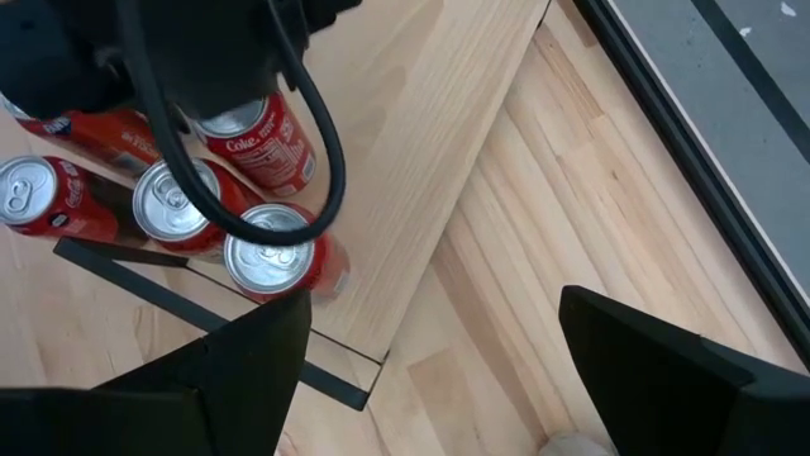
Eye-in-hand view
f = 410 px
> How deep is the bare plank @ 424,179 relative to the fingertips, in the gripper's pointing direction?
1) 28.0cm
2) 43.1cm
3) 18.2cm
1
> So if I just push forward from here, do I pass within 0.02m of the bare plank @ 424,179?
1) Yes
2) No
2
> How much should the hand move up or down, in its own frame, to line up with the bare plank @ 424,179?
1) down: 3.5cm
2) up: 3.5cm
1
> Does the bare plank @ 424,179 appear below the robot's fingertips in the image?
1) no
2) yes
1
